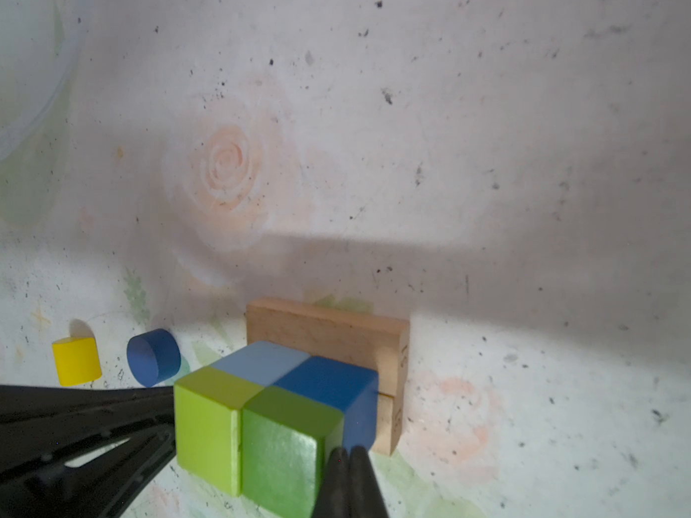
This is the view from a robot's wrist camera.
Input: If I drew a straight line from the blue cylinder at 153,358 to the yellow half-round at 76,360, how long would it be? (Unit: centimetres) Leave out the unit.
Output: 9.8
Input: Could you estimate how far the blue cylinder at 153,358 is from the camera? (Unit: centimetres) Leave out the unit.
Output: 19.3
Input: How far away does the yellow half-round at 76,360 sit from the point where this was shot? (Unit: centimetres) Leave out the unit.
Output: 24.2
